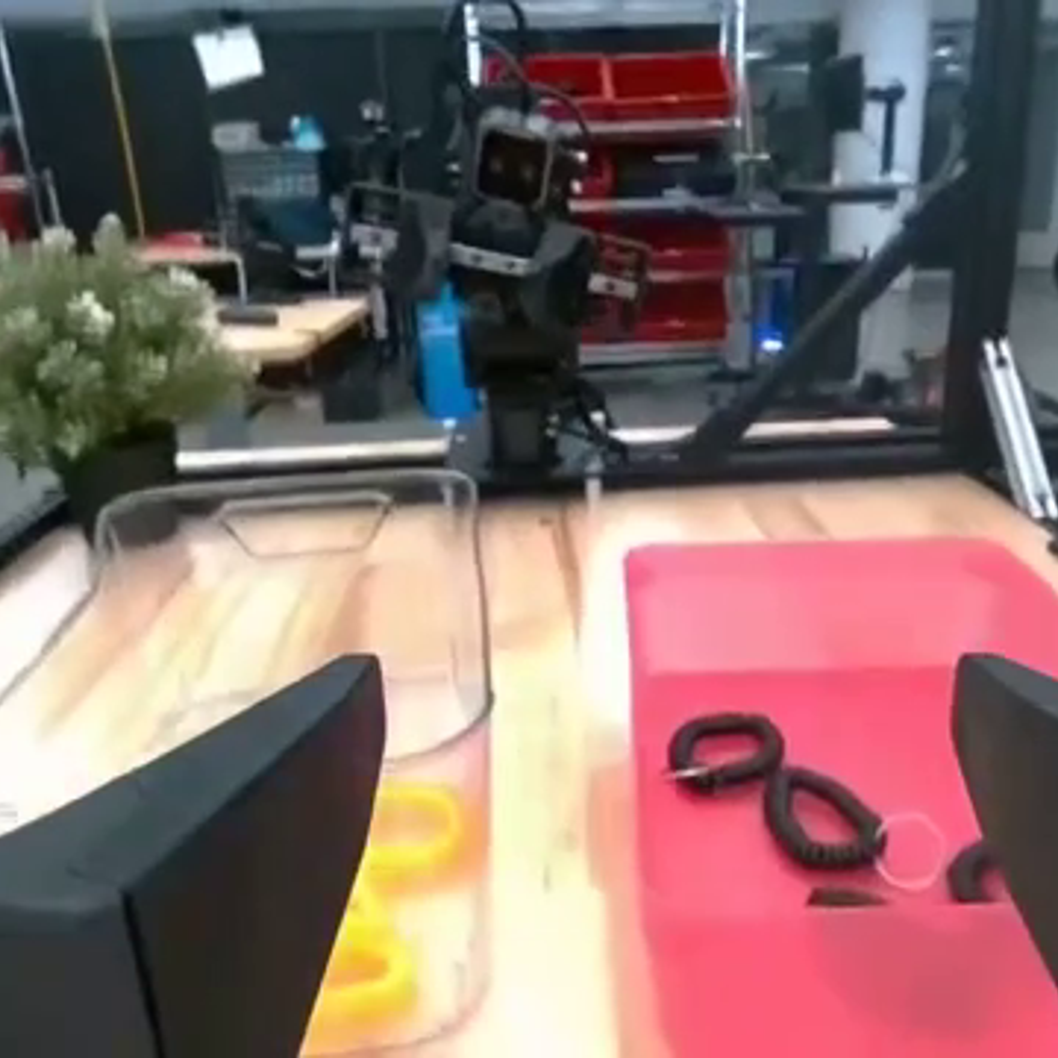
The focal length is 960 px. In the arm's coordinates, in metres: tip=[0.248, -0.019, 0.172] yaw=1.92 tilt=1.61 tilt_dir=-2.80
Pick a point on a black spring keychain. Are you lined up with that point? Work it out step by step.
Black spring keychain: pixel (703, 777)
Going straight down, the gripper lands: below the image
Offset right in the image ≈ 0.032 m
Offset up in the image ≈ 0.245 m
Image right, in the arm's axes = (cos(yaw), sin(yaw)) = (cos(1.92), sin(1.92)) = (-0.342, 0.940)
Image up, in the arm's axes = (-sin(yaw), cos(yaw)) = (-0.940, -0.342)
Move = offset right × image right + offset up × image up = 0.032 × (-0.342, 0.940) + 0.245 × (-0.940, -0.342) = (-0.241, -0.054) m
New position = tip + move = (0.248, -0.019) + (-0.241, -0.054) = (0.007, -0.073) m
Length of the move = √((-0.241)² + (-0.054)²) = 0.247 m
Lined up (within 0.02 m)? 0.247 ≥ 0.02, so no
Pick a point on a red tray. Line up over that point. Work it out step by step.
Red tray: pixel (806, 633)
Going straight down, the gripper lands: below the image
Offset right in the image ≈ 0.096 m
Offset up in the image ≈ 0.347 m
Image right, in the arm's axes = (cos(yaw), sin(yaw)) = (cos(1.92), sin(1.92)) = (-0.342, 0.940)
Image up, in the arm's axes = (-sin(yaw), cos(yaw)) = (-0.940, -0.342)
Move = offset right × image right + offset up × image up = 0.096 × (-0.342, 0.940) + 0.347 × (-0.940, -0.342) = (-0.359, -0.028) m
New position = tip + move = (0.248, -0.019) + (-0.359, -0.028) = (-0.111, -0.047) m
Length of the move = √((-0.359)² + (-0.028)²) = 0.360 m
Lined up before moving (within 0.02 m)? 0.360 ≥ 0.02, so no
